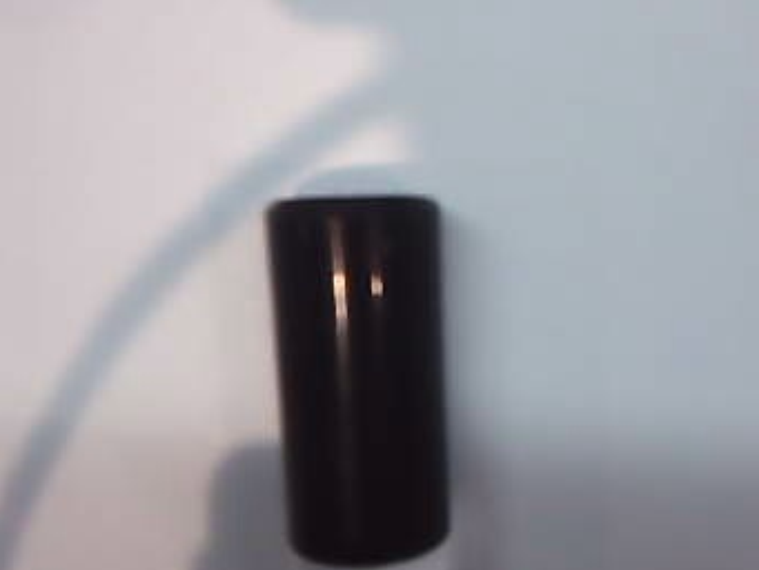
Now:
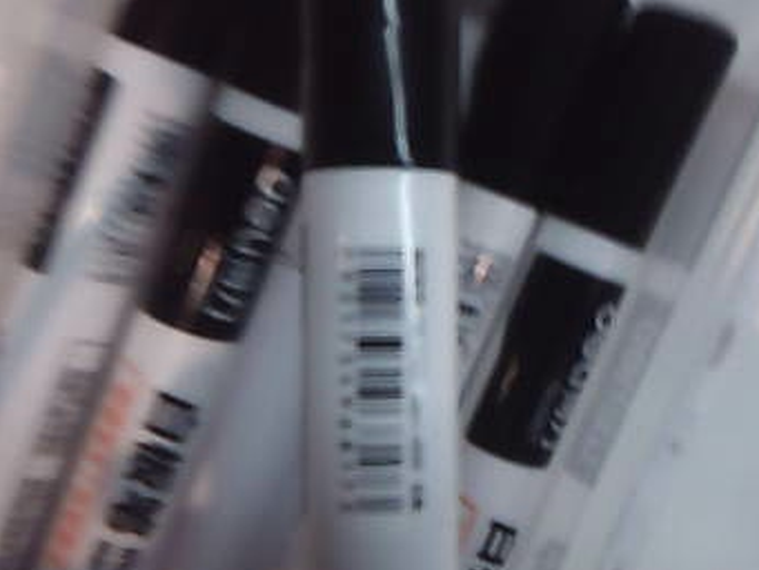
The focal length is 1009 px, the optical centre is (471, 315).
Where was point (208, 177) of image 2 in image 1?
out of view
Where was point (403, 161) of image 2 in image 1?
moved
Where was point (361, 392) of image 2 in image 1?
moved
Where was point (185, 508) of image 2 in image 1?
out of view
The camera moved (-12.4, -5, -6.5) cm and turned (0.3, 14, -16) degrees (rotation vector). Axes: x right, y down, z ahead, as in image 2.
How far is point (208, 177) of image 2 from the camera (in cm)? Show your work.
Match in image 1: out of view, so can't triangulate
Estimated depth ≈ 13.4 cm
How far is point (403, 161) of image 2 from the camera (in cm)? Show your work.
Match in image 1: it moved, so can't triangulate
Estimated depth ≈ 8.7 cm
